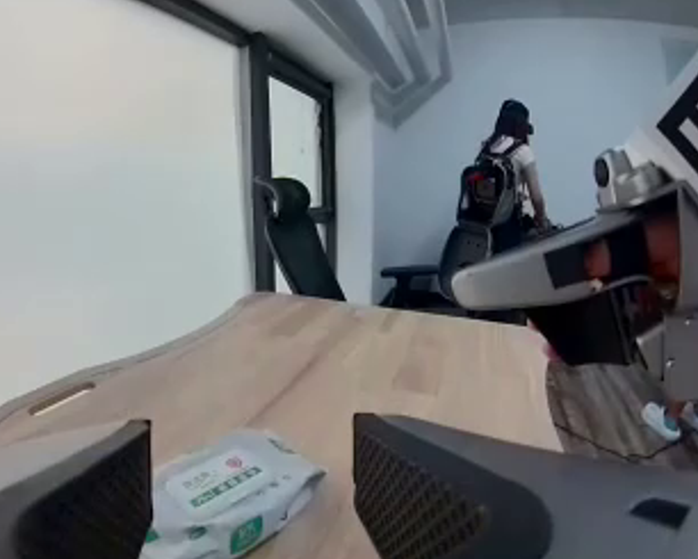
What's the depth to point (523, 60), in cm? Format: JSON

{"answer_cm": 280.1}

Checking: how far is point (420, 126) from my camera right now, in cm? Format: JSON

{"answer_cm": 313.8}

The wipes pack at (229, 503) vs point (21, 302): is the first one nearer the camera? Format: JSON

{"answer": true}

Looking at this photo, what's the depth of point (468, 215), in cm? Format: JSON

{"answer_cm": 194.2}

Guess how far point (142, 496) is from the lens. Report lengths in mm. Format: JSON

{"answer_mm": 71}

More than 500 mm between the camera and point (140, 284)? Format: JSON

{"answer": true}

